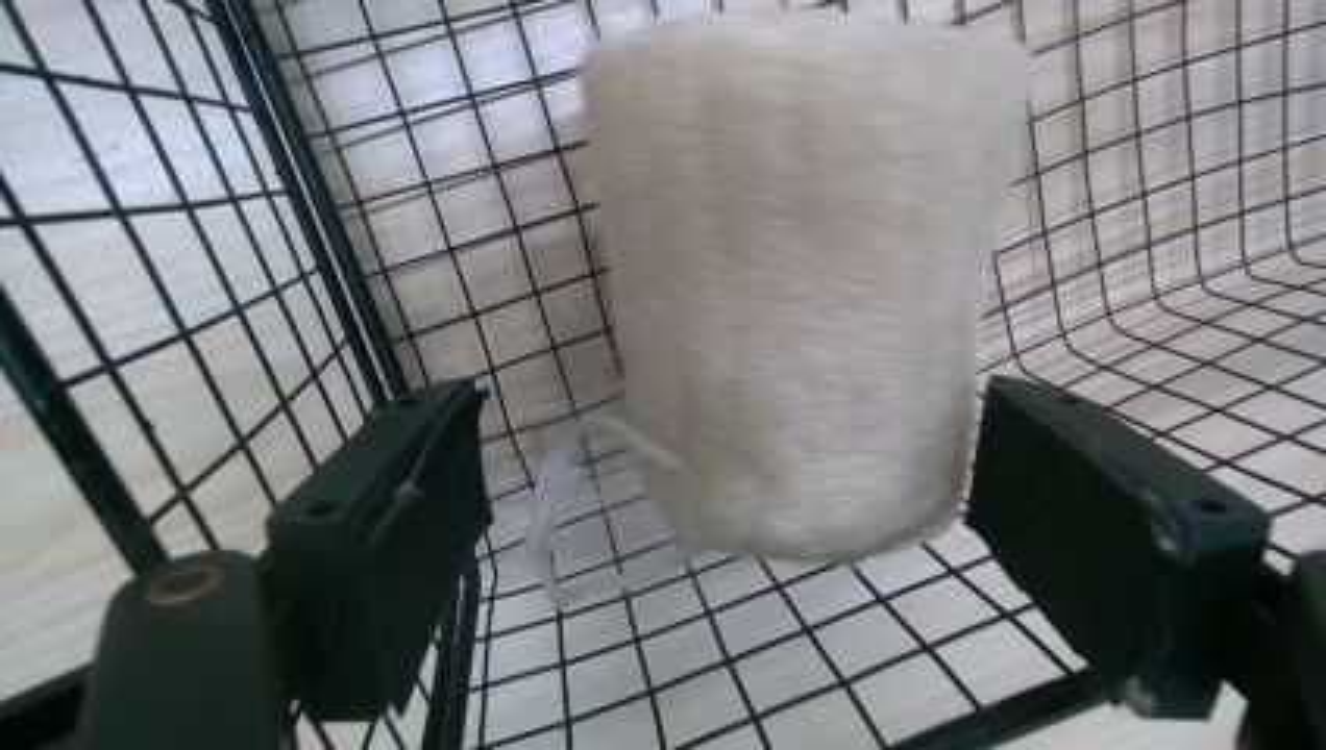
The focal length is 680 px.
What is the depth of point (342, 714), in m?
0.065
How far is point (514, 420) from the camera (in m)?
0.146
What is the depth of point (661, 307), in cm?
9.1
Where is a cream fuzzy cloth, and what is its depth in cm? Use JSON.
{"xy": [802, 132], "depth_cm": 7.6}
